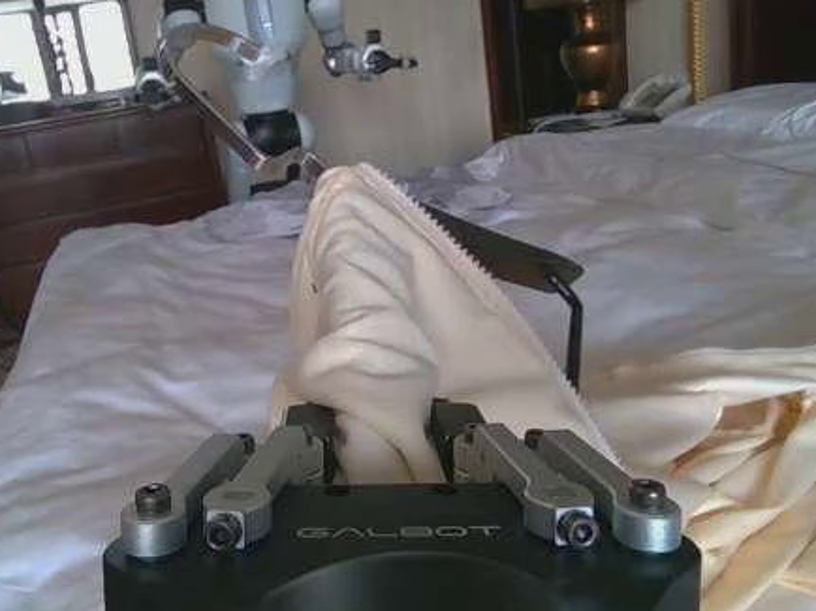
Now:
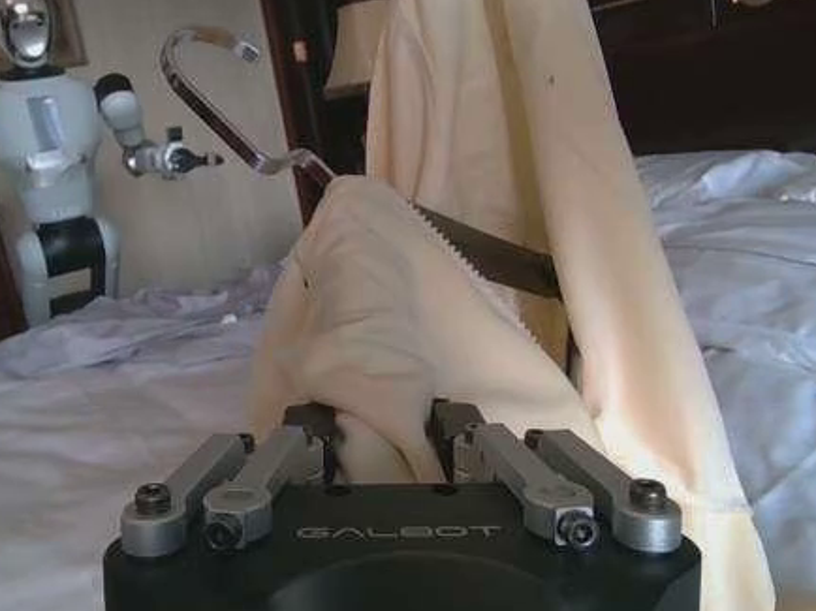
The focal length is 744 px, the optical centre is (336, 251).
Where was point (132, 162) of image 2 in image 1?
[332, 62]
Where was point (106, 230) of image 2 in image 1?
[304, 124]
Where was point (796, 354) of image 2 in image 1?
out of view
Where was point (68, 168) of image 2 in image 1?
[275, 63]
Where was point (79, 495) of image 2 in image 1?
[269, 327]
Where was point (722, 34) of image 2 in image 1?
out of view
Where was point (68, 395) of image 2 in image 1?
[263, 258]
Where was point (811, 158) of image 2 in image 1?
out of view
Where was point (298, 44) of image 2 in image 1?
out of view
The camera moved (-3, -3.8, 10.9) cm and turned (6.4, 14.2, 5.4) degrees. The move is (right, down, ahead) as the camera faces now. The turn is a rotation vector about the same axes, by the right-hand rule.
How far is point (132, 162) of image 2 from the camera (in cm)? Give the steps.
Same point in image 1: (332, 62)
Lens distortion: small
Without the rotation = (332, 62) rotated by (-6.4, -14.2, -5.4) degrees = (131, 154)
Disparity in y = 154 − 162 = -8 px, too small to triangulate
Depth ≈ 226.0 cm
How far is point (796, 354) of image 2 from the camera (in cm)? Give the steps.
Same point in image 1: out of view, so can't triangulate
Depth ≈ 77.9 cm
